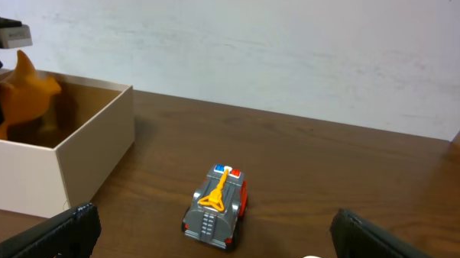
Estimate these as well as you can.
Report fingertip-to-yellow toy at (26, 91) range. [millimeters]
333
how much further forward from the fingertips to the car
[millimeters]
114
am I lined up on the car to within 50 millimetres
No.
